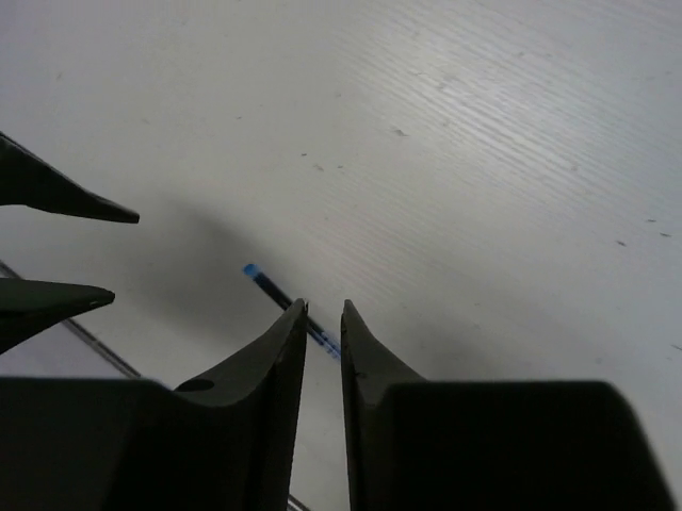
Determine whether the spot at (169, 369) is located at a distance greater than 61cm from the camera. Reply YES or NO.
NO.

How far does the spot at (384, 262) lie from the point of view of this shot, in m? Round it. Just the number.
0.30

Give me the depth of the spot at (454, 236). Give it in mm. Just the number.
278

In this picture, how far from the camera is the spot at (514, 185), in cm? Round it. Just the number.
26

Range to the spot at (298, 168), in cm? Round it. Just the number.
31

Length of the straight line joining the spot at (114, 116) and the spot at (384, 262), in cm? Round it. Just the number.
26

